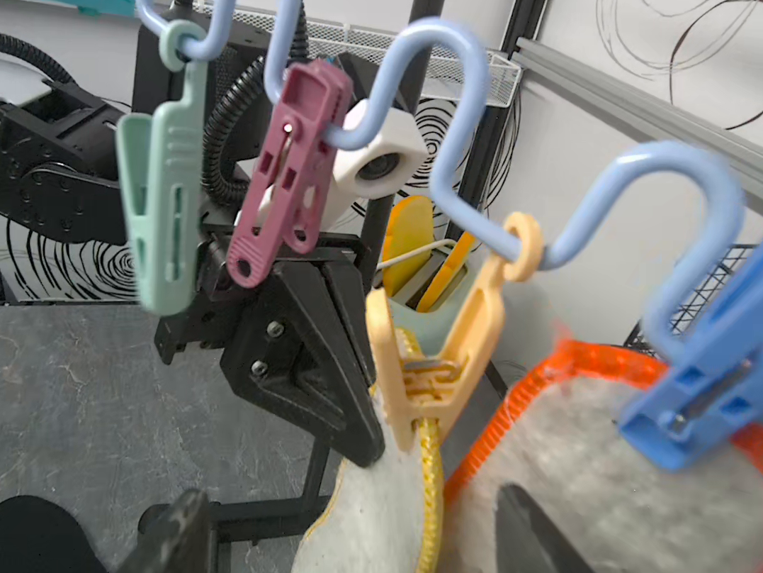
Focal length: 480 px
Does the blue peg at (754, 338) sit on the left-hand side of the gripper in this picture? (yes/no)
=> no
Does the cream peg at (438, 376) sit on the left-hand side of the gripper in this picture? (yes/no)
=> no
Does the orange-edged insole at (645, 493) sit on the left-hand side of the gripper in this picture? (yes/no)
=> no
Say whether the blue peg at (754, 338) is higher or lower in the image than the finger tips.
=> higher
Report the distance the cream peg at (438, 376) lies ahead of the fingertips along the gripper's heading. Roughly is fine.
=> 3 cm
